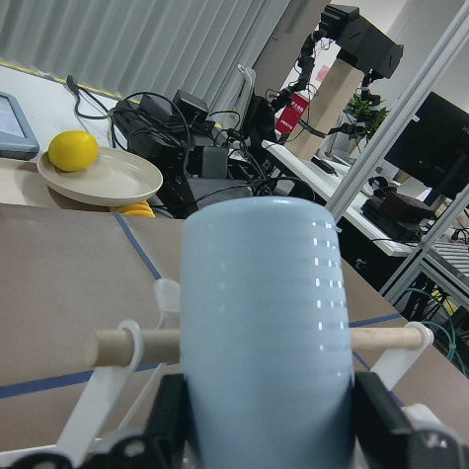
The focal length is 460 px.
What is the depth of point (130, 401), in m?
0.376
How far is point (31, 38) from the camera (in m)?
2.745
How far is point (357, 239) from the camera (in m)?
1.549
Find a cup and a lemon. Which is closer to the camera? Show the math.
Cup: at (268, 359), depth ≈ 12.8 cm
Lemon: at (72, 150), depth ≈ 73.6 cm
Compare the depths: 12.8 < 73.6
Answer: cup
